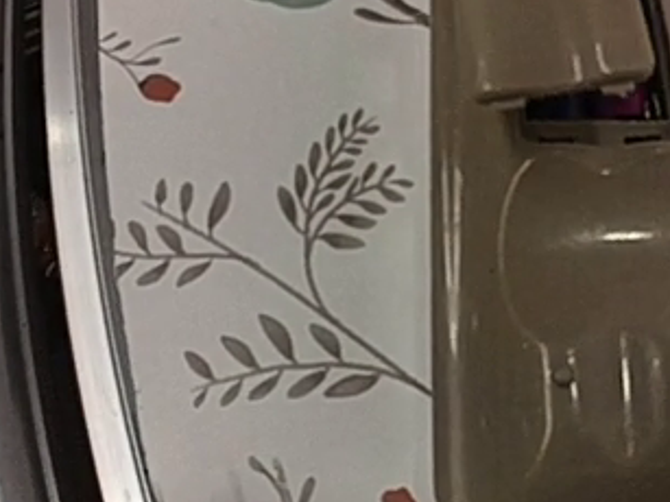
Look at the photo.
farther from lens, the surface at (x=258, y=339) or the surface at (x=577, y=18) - the surface at (x=258, y=339)
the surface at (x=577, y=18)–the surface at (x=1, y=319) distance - 11.5 cm
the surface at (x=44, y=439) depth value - 12.8 cm
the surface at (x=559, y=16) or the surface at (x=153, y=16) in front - the surface at (x=559, y=16)
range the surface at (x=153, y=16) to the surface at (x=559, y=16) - 8.9 cm
